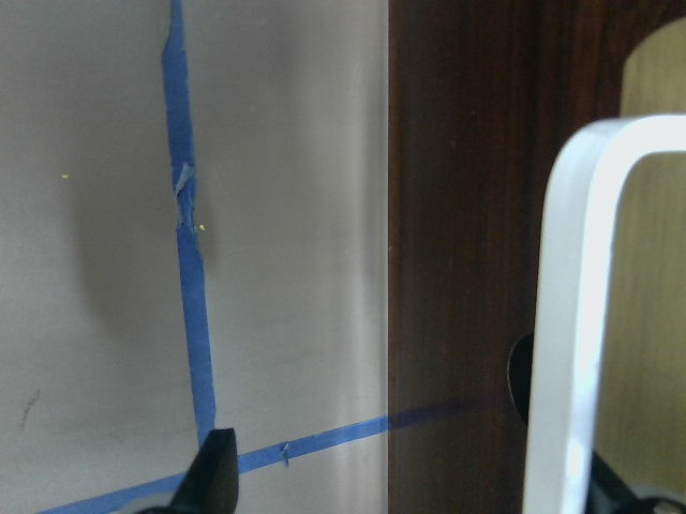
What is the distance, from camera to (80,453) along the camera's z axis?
0.723 ft

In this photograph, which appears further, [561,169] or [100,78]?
[100,78]

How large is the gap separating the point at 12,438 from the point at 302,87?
0.653 ft

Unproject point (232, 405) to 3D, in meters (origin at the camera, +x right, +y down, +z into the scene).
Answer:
(-0.057, 0.074, 0.246)

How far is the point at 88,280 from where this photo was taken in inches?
8.25

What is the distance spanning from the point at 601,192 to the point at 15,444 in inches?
9.45

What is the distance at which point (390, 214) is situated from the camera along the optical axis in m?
0.26

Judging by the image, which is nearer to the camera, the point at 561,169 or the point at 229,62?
the point at 561,169

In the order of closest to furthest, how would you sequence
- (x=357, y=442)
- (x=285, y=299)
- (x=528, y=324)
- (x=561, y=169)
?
1. (x=561, y=169)
2. (x=528, y=324)
3. (x=285, y=299)
4. (x=357, y=442)

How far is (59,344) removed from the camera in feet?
0.69

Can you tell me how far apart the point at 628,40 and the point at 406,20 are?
11.1 cm

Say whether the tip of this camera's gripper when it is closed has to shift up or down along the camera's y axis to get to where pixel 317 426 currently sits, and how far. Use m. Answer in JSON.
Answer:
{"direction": "down", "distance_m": 0.034}

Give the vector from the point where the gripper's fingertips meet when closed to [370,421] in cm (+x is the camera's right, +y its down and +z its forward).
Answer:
(0.1, 3.5, 12.1)

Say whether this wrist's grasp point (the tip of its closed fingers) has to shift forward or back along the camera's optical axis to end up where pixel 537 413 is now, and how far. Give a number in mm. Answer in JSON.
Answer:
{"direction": "back", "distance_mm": 31}

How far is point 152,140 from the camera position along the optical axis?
210 millimetres

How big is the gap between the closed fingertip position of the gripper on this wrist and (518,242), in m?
0.08

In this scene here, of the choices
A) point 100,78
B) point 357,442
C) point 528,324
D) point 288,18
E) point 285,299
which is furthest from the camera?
point 357,442

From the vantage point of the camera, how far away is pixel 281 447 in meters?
0.26

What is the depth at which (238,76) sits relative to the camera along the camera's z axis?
0.22m

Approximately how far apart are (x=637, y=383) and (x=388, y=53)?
7.30 inches

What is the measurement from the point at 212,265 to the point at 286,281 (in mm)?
37

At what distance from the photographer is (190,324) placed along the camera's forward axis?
231mm

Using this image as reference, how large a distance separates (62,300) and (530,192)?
189 millimetres

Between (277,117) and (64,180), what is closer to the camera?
(64,180)

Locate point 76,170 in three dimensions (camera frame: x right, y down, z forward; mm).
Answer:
(-110, -35, 201)

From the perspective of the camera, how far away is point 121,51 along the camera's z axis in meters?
0.20

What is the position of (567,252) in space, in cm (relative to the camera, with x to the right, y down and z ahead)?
(5.2, -0.1, 11.6)
